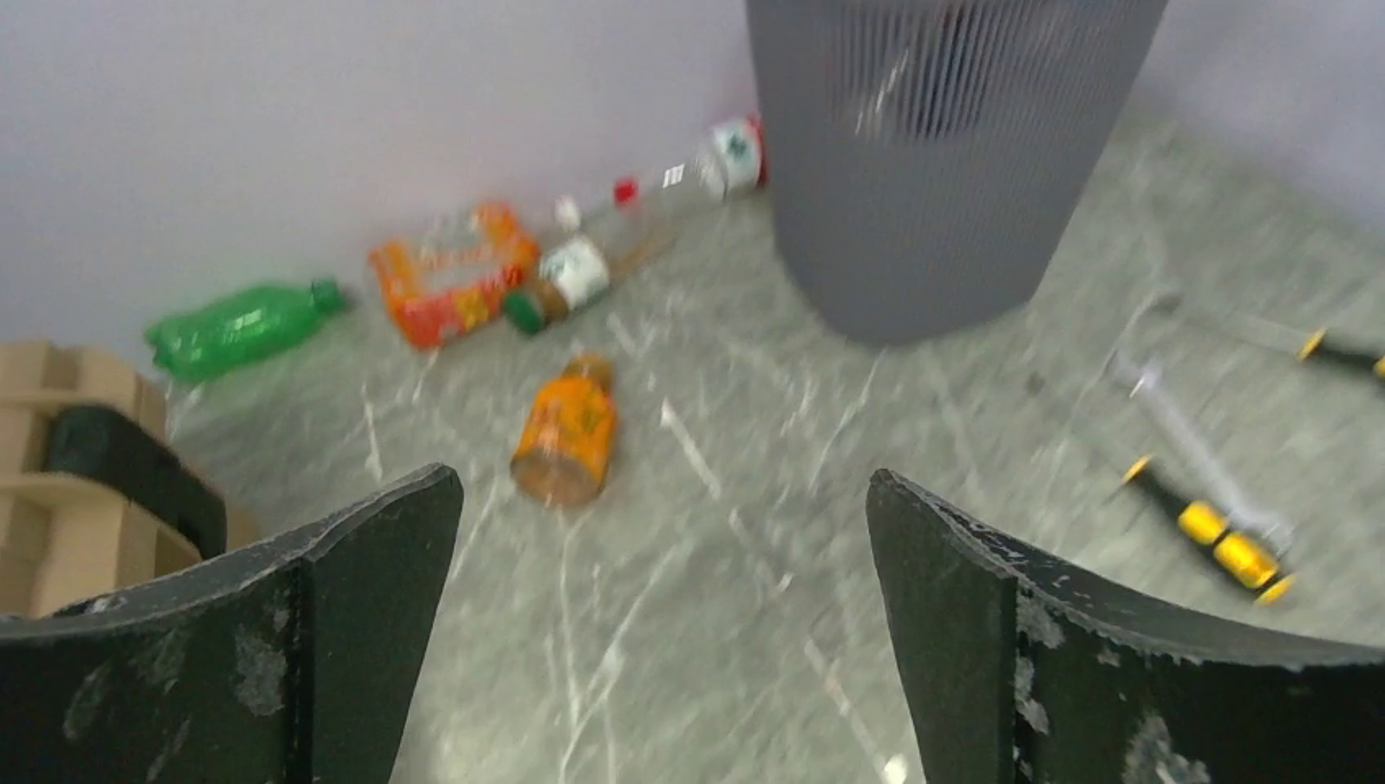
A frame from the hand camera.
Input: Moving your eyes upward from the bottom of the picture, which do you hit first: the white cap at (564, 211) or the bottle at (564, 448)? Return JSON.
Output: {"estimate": "the bottle"}
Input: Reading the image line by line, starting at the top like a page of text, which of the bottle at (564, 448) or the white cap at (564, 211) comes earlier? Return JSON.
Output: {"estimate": "the white cap"}
